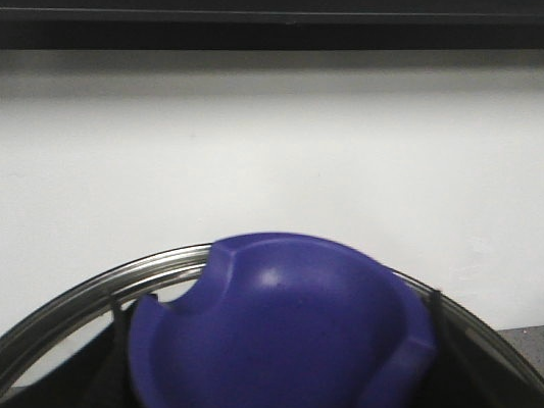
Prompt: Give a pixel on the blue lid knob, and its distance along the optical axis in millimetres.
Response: (276, 348), 109 mm

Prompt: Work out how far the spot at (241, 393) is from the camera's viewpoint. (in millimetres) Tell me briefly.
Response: I'd estimate 99 mm.

